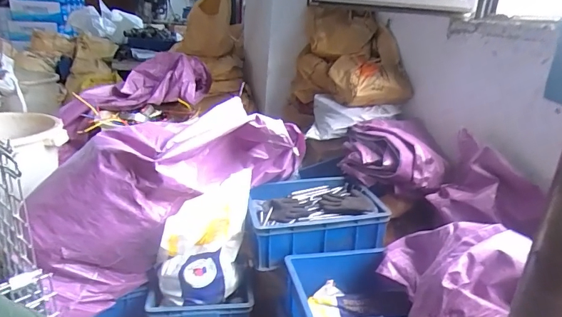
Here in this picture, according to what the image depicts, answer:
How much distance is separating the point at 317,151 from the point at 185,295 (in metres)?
0.78

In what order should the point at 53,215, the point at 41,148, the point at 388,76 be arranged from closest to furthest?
1. the point at 53,215
2. the point at 41,148
3. the point at 388,76

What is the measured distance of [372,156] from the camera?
1295 mm

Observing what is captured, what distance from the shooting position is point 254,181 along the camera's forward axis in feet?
4.16

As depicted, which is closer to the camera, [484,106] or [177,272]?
[177,272]

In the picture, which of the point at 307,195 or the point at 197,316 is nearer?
the point at 197,316

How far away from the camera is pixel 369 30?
1763 millimetres

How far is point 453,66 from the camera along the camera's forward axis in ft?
4.55

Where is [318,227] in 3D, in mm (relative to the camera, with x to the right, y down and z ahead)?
(103, 190, 1091)

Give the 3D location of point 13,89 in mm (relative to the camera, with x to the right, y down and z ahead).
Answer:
(-1348, -347, 2000)

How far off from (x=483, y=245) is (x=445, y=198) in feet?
1.38

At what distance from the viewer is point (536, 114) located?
3.723 feet

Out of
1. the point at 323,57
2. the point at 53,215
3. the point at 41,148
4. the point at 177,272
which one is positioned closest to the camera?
the point at 53,215

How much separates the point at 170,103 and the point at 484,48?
122.7 centimetres

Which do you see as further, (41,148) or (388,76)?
(388,76)

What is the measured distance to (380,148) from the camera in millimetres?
1359

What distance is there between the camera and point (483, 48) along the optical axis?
4.107 feet

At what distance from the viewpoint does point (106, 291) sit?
1034 mm

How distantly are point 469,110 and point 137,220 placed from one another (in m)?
1.12

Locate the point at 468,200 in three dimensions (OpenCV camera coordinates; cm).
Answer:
(54.7, 12.2, 115.9)

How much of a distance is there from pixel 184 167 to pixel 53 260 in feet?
1.26

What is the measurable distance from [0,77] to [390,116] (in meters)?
1.90

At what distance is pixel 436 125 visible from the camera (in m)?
1.48
